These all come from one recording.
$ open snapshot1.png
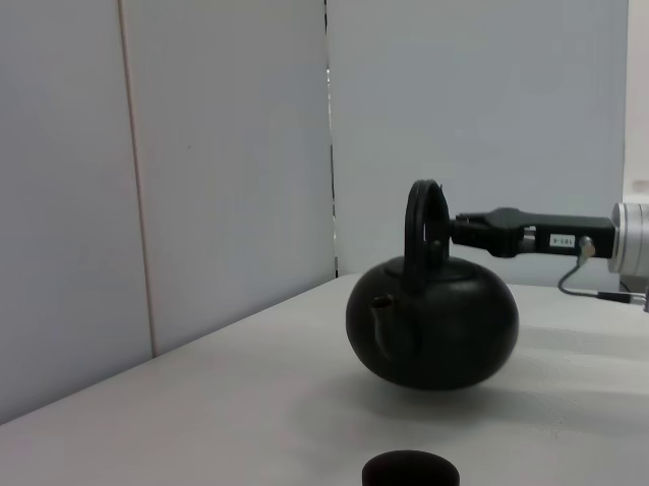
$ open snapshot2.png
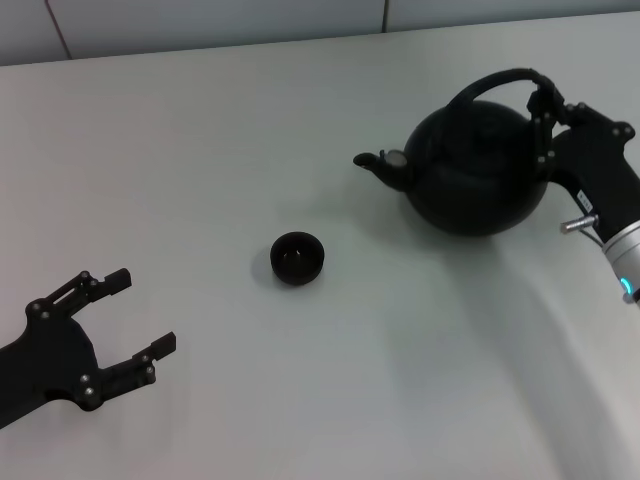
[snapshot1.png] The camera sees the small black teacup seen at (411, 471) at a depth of 33.8cm.
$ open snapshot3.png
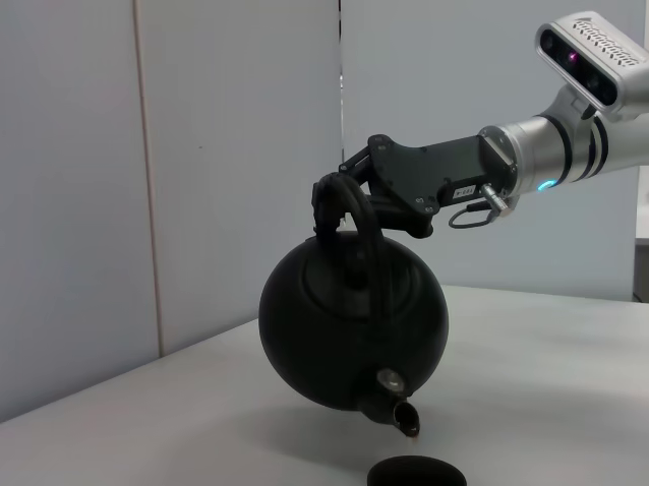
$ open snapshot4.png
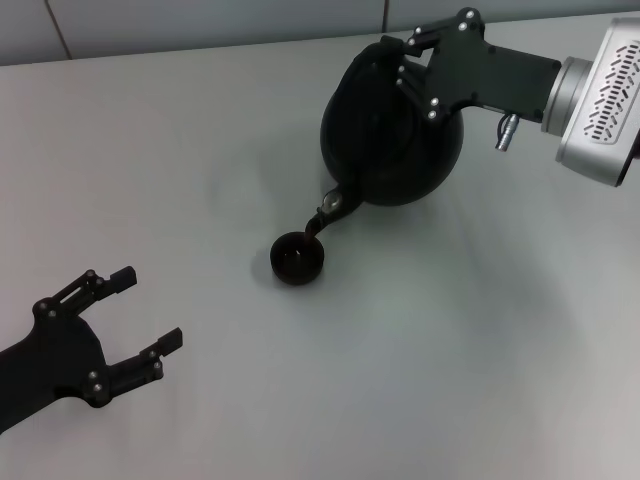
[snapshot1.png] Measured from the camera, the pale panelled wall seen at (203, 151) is 68.5cm away.
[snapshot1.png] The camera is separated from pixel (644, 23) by 215.6cm.
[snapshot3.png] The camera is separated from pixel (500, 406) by 47.9cm.
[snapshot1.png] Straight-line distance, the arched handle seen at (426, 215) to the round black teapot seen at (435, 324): 8.4cm.
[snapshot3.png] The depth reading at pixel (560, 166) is 43.0cm.
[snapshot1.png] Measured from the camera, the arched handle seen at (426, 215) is 45.5cm away.
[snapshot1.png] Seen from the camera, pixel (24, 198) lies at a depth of 49.8cm.
